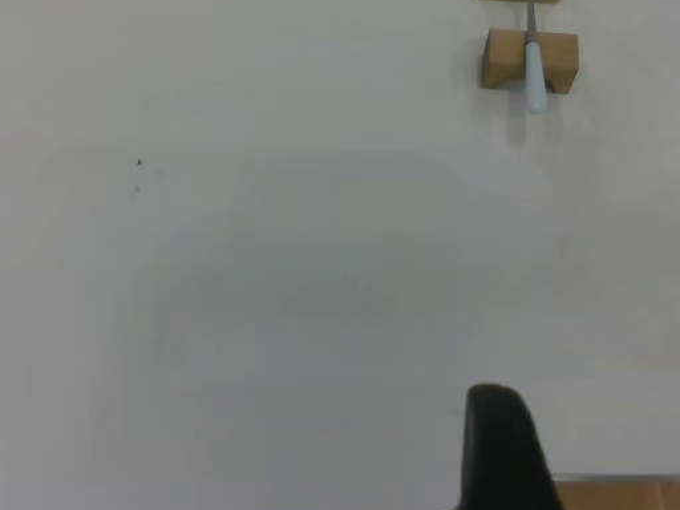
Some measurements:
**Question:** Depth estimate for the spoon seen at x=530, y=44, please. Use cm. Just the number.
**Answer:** 53.6

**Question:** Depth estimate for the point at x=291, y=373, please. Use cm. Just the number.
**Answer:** 48.0

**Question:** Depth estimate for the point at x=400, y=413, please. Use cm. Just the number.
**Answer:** 47.0

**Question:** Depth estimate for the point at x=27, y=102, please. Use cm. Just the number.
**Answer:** 56.5

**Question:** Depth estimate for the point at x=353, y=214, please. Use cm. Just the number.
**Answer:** 52.8

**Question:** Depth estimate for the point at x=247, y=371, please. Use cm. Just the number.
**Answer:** 48.0

